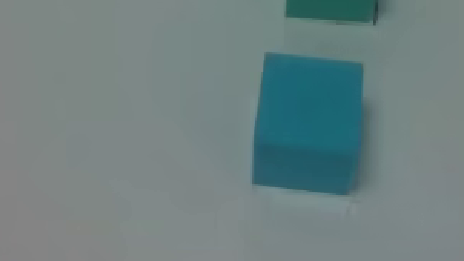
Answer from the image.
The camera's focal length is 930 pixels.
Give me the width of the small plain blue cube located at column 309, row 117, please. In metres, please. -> Around 0.040 m across.
